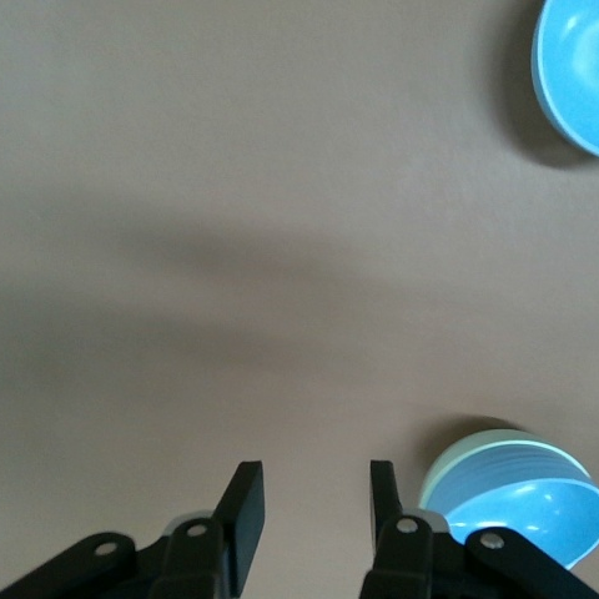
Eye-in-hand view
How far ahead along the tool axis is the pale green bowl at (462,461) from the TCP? 17.4 cm
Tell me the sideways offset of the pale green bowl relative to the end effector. 9.2 cm to the right
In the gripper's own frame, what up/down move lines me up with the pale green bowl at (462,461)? 6.4 cm down
